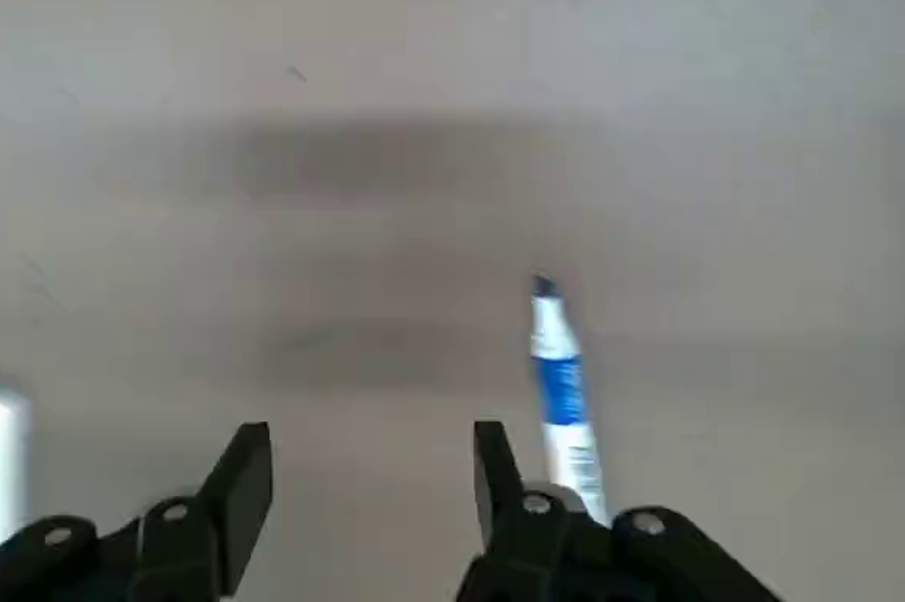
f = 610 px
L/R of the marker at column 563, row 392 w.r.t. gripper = right
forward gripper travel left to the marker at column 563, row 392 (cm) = 8.6
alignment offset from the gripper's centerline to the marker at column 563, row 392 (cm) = right by 7.1, then down by 2.1
